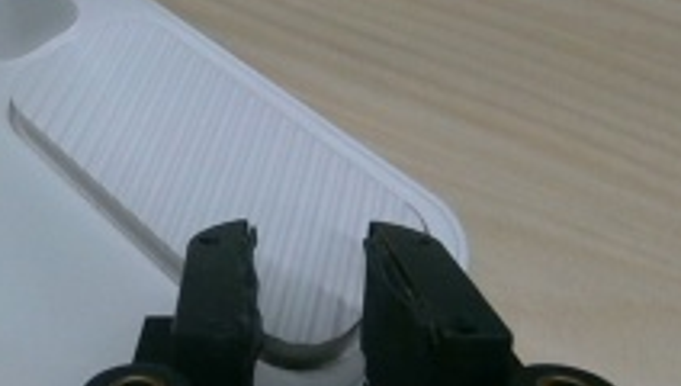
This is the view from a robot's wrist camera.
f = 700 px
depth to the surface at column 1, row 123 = 14 centimeters
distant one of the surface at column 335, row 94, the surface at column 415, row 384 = the surface at column 335, row 94
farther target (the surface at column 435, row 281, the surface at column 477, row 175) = the surface at column 477, row 175
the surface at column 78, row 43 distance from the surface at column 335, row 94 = 6 centimeters
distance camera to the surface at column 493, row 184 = 16 centimeters
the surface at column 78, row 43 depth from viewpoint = 16 centimeters
